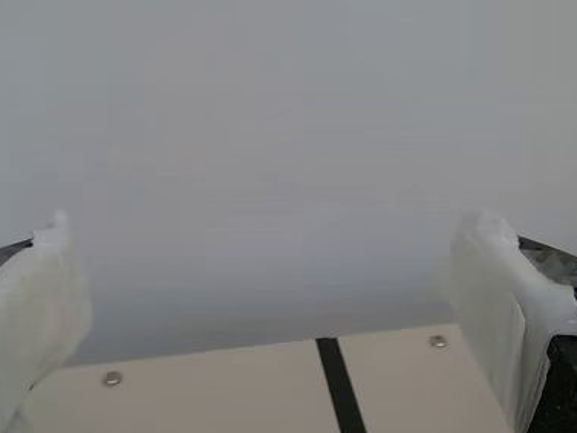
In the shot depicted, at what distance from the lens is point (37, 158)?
43.8 cm

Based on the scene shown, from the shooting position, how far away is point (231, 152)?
45.8cm

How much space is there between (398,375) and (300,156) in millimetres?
182

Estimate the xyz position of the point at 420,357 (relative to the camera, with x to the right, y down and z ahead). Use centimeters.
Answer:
(10.3, 11.0, 46.1)

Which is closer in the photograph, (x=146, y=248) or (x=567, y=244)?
(x=146, y=248)

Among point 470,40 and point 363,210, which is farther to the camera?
point 363,210

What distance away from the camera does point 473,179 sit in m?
0.496

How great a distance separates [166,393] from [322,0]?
29.9 centimetres

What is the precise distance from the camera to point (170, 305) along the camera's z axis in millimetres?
509

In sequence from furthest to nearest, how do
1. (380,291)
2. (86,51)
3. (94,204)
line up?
(380,291), (94,204), (86,51)

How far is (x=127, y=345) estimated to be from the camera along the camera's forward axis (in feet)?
1.703

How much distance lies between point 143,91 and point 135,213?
3.75 inches

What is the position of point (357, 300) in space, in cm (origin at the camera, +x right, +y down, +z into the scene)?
(6.2, 7.6, 53.5)

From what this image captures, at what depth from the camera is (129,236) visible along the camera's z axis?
47.5 centimetres

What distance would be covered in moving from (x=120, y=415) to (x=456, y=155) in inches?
12.76

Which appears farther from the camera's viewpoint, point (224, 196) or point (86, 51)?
point (224, 196)

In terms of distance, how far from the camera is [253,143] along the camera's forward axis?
0.456 metres

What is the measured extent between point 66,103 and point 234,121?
0.117 meters

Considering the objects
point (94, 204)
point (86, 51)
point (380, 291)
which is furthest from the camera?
point (380, 291)

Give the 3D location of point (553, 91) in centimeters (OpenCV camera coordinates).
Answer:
(20.7, -9.8, 47.0)

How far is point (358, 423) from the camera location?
0.408m

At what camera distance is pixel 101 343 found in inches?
20.27
